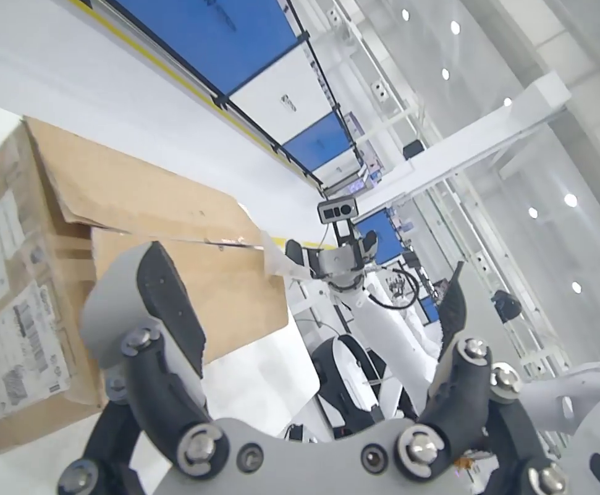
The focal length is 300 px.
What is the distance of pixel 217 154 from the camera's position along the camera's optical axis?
258.4cm

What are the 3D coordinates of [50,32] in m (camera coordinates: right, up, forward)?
(-1.235, 1.062, 1.407)

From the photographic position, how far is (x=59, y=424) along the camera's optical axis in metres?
0.200

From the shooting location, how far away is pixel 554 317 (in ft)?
16.848

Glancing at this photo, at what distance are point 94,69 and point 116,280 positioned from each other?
2.095 meters

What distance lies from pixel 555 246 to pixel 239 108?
5932 millimetres

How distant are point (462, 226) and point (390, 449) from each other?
7383 mm

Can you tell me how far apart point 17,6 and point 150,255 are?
2.046 m

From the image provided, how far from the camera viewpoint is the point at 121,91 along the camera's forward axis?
1.732 metres

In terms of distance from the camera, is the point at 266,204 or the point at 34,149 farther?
the point at 266,204

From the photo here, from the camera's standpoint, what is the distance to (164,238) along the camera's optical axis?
288 mm

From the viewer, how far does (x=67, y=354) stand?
0.198 meters

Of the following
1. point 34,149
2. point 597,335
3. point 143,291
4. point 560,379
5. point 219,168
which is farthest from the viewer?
point 597,335

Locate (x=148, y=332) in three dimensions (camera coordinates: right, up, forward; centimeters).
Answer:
(-4.1, -2.3, 8.0)

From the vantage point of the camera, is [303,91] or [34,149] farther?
[303,91]

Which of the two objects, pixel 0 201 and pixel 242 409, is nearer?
pixel 0 201

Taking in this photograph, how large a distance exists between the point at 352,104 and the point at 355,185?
1.618 meters

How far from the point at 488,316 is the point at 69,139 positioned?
341 mm

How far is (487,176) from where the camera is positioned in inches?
237.62

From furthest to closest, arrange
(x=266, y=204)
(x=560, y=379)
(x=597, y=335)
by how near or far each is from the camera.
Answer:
1. (x=597, y=335)
2. (x=266, y=204)
3. (x=560, y=379)

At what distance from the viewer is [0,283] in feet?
0.757

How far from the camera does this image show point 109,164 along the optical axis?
292 mm

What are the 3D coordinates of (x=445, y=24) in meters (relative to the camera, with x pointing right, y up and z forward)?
(2.519, 3.889, 4.859)
